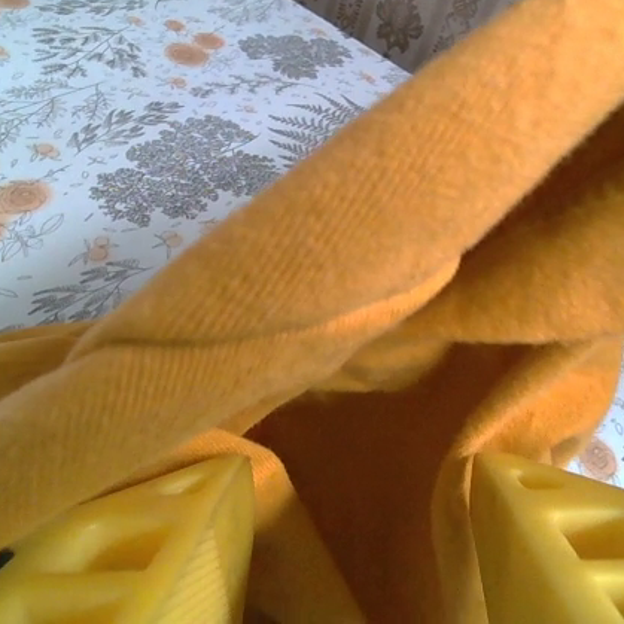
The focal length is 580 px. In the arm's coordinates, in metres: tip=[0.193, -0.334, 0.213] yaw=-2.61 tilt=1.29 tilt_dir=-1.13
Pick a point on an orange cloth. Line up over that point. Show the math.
Orange cloth: at (544, 128)
Spot straight below the gripper: (363, 479)
Gap right in the image ≈ -0.001 m
Gap up in the image ≈ 0.004 m
Image right, in the arm's axes = (cos(yaw), sin(yaw)) = (cos(-2.61), sin(-2.61)) = (-0.862, -0.507)
Image up, in the arm's axes = (-sin(yaw), cos(yaw)) = (0.507, -0.862)
Move = gap right × image right + gap up × image up = -0.001 × (-0.862, -0.507) + 0.004 × (0.507, -0.862) = (0.003, -0.003) m
New position = tip + move = (0.193, -0.334) + (0.003, -0.003) = (0.196, -0.337) m
Distance to move = √(0.003² + (-0.003)²) = 0.004 m
Lined up before the move (within 0.02 m)? 0.004 < 0.02, so yes
